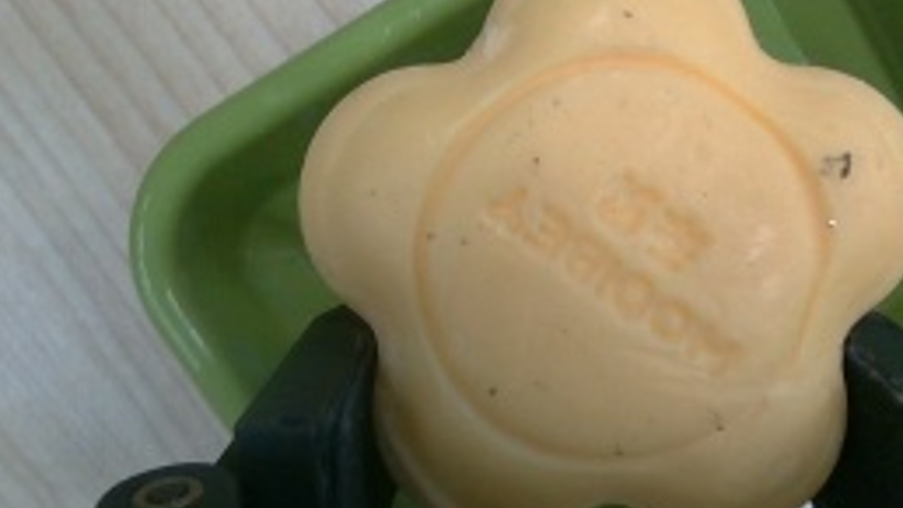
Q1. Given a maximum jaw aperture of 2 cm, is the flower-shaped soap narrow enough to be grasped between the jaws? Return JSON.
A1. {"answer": false}

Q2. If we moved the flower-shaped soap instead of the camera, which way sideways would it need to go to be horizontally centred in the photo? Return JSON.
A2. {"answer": "left"}

